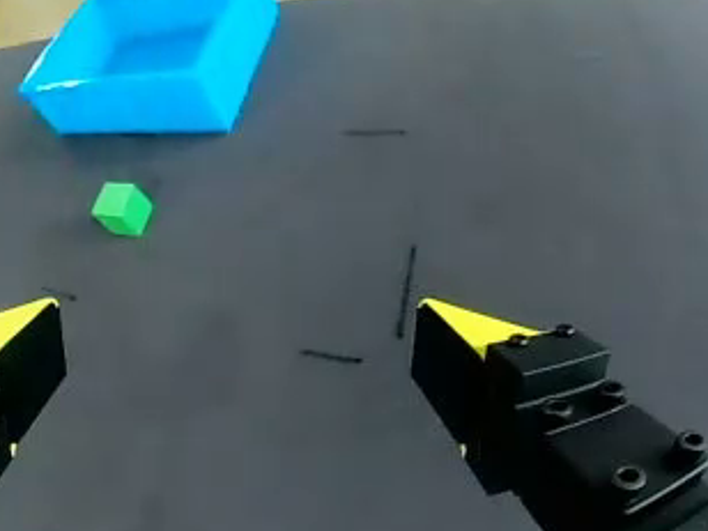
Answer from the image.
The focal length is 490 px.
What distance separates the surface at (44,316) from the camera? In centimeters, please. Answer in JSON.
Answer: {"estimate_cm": 9.7}
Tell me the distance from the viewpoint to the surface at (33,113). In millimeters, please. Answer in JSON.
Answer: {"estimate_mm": 466}
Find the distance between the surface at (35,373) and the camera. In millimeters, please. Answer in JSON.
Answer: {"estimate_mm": 90}
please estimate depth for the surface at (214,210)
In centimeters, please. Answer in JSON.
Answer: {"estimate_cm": 34.6}
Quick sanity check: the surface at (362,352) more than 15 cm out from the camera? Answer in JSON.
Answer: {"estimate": true}
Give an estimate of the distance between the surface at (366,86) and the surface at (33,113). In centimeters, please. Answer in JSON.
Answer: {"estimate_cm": 40.4}
